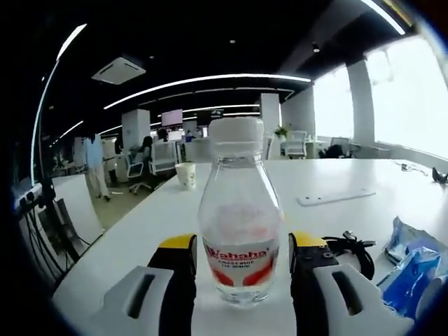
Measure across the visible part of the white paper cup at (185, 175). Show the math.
True span ~ 8.5 cm
Endpoints: (185, 163), (186, 189)
Span in the image = sqrt((186 - 185)**2 + (189 - 163)**2) = 26 px
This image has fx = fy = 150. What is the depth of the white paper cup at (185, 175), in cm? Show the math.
Depth = focal length * true span / span in the image = 150 * 8.5 / 26 = 49.0 cm
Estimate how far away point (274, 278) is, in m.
0.15
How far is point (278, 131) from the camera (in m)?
3.42
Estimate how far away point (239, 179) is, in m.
0.08
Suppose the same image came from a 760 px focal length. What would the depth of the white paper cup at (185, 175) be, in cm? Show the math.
Depth = focal length * true span / span in the image = 760 * 8.5 / 26 = 248.5 cm
